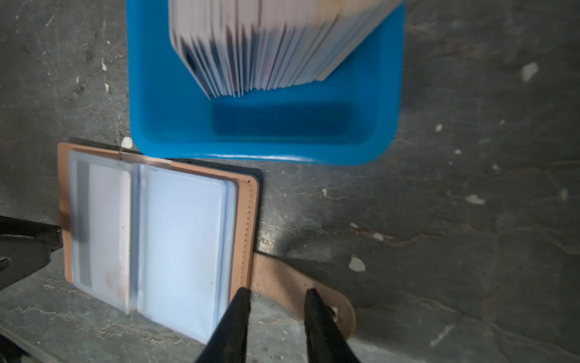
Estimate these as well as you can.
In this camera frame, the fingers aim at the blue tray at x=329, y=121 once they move up.
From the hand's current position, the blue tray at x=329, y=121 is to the right.
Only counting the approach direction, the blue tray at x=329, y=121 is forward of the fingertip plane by 38mm.
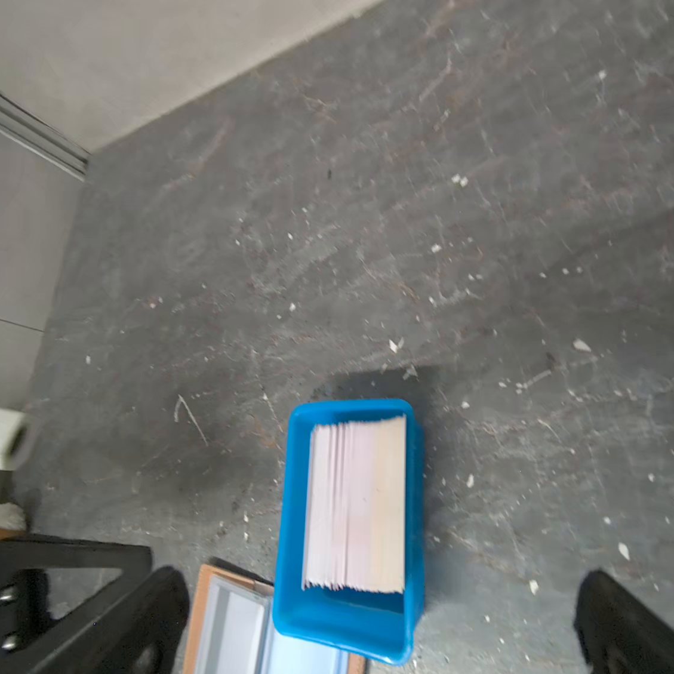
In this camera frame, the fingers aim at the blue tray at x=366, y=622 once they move down.
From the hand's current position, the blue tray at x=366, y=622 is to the left.
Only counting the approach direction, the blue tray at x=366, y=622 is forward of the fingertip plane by 91mm.
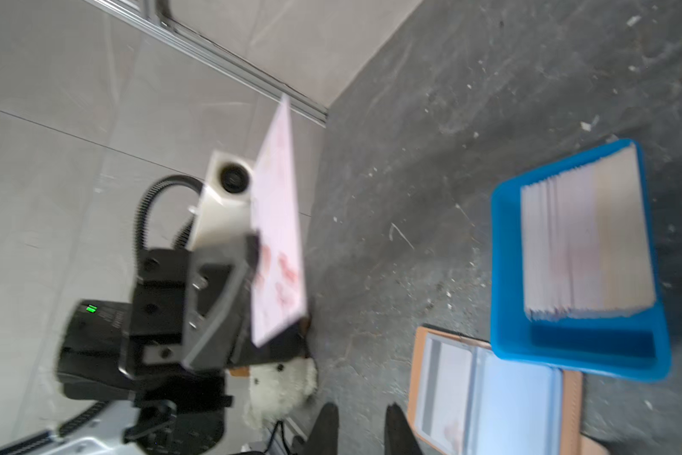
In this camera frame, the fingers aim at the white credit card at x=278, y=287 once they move up.
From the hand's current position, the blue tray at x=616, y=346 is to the right.
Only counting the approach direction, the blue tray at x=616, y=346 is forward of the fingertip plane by 83mm.
